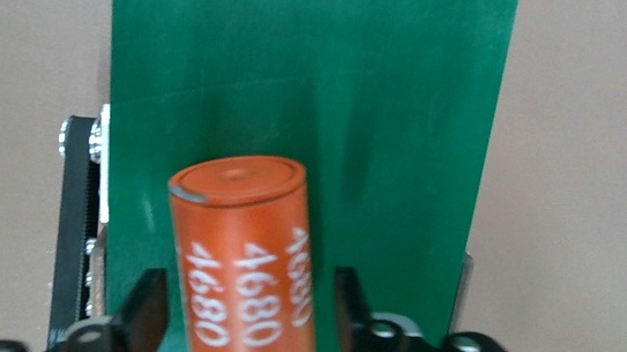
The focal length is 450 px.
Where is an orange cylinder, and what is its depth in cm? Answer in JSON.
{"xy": [241, 222], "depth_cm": 12.7}
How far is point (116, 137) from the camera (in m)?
0.166
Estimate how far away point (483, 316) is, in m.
0.286
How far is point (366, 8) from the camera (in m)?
0.164
